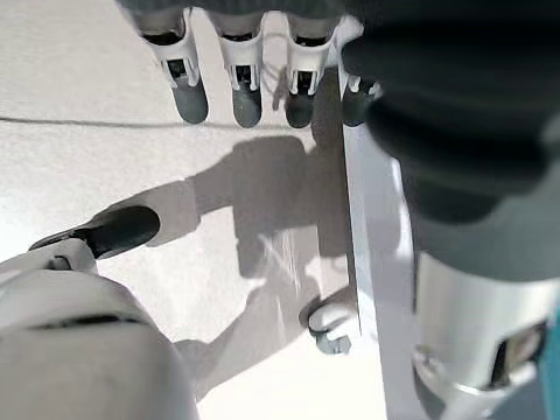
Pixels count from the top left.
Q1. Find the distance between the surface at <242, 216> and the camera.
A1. 69.8cm

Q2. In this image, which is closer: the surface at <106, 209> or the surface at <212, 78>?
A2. The surface at <106, 209>

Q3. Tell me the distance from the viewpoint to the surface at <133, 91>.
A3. 62.7cm

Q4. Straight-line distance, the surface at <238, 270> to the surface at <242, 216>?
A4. 10.5cm

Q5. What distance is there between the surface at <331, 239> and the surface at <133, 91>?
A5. 47.7cm

